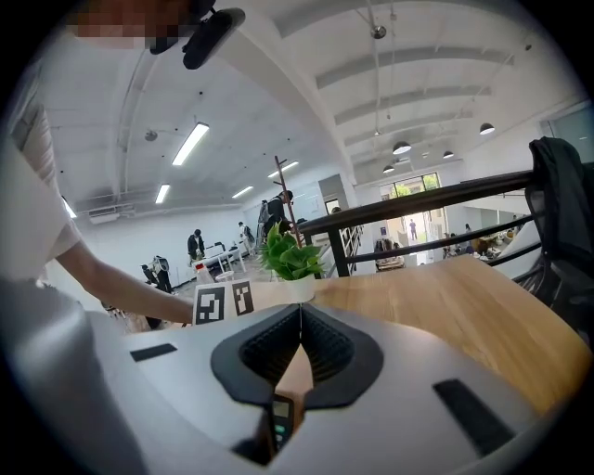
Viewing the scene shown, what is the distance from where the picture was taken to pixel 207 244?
18.590ft

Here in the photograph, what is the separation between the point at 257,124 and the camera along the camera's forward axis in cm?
304.4

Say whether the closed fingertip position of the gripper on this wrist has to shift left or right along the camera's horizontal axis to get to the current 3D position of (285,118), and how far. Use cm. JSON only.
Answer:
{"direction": "left", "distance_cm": 35.9}

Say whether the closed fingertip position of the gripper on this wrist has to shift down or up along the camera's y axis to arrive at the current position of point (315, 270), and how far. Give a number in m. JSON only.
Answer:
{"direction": "down", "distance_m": 0.059}

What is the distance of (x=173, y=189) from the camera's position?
4224mm

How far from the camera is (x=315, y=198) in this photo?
5.749 meters

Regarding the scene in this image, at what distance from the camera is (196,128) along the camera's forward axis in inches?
60.45

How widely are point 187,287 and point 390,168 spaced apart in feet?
32.188

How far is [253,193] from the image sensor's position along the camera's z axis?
6.609m

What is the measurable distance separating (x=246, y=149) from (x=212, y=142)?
1.192m

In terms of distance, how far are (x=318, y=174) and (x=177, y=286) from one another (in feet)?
23.741

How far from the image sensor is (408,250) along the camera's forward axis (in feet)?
1.837

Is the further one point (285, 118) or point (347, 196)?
point (347, 196)

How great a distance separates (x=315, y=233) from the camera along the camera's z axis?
0.727 metres

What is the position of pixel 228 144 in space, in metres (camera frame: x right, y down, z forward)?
(-2.045, -2.675, 3.415)

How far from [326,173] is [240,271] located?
16.088ft

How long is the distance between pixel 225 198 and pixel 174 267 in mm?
3768

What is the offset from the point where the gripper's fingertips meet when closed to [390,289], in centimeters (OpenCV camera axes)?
(30.2, 12.1, 28.7)

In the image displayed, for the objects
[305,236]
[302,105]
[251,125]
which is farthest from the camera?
[251,125]

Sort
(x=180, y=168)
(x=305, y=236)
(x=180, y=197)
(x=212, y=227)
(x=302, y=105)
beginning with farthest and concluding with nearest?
(x=212, y=227), (x=180, y=197), (x=180, y=168), (x=302, y=105), (x=305, y=236)

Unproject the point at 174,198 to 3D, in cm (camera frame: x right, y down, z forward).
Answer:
(-498.1, -148.2, 441.8)

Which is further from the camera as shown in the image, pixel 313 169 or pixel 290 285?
pixel 313 169

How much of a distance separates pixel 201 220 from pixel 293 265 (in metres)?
6.815

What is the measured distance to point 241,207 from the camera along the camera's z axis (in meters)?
7.027

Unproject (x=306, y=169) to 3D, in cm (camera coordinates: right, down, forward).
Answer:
(31.5, -278.4, 552.0)

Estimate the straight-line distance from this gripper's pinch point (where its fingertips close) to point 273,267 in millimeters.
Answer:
366

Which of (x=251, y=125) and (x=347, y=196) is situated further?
(x=347, y=196)
